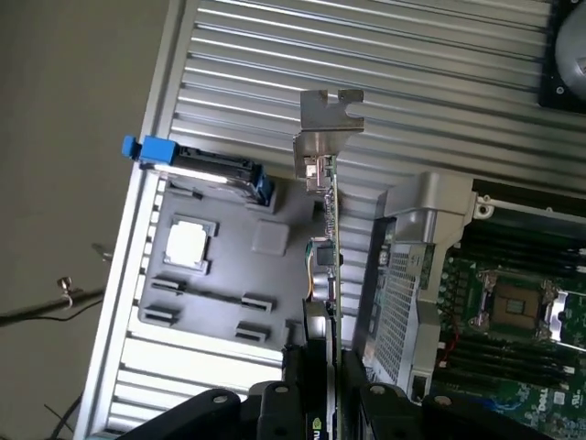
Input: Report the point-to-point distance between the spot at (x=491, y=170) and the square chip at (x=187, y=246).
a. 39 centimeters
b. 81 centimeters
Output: a. 39 centimeters
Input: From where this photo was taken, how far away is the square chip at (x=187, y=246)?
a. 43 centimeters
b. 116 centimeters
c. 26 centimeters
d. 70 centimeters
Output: a. 43 centimeters
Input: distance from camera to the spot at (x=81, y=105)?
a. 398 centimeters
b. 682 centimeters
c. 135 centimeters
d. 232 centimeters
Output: c. 135 centimeters
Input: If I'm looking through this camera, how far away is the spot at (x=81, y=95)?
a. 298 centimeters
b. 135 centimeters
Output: b. 135 centimeters
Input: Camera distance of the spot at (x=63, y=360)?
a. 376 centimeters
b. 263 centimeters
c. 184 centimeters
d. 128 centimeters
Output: d. 128 centimeters
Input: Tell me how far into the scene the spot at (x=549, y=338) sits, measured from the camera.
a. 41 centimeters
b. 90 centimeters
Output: a. 41 centimeters
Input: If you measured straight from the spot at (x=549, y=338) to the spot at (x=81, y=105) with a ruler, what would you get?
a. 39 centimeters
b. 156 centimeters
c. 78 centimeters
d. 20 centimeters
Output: b. 156 centimeters
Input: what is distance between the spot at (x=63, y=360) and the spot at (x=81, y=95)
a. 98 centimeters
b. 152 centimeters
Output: a. 98 centimeters
